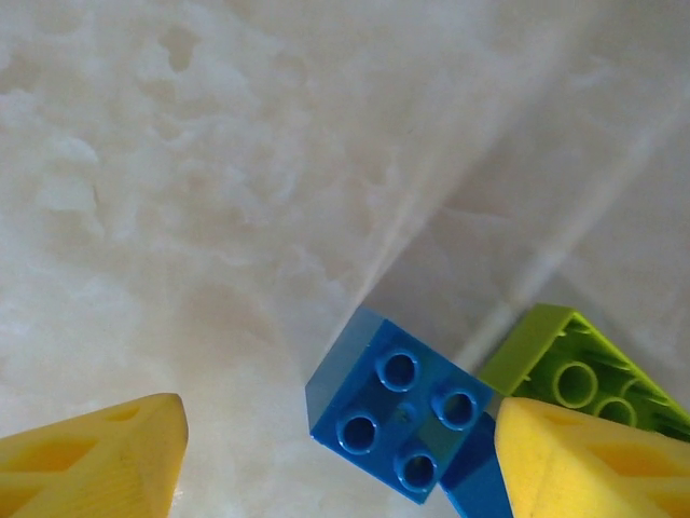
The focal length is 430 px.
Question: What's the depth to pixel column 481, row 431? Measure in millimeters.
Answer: Roughly 110 mm.

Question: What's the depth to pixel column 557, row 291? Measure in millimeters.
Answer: Roughly 142 mm.

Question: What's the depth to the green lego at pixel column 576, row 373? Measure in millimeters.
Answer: Roughly 122 mm.

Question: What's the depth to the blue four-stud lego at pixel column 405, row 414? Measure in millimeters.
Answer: Roughly 98 mm.

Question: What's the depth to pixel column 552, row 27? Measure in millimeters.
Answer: Roughly 143 mm.

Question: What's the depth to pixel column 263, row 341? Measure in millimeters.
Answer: Roughly 131 mm.

